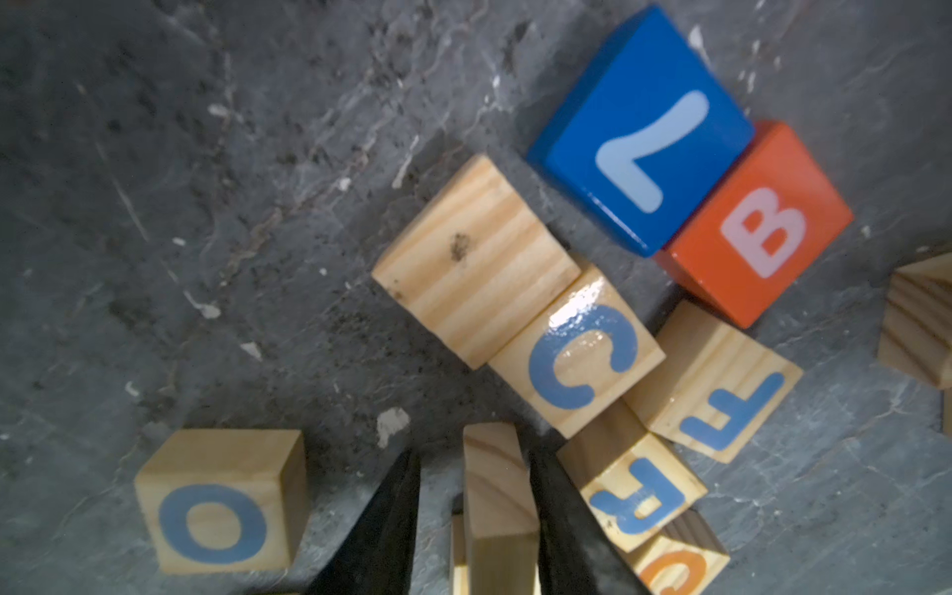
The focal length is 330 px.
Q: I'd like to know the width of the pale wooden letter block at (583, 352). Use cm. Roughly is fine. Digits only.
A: 3
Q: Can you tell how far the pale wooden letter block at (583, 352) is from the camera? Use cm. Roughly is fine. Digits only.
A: 7
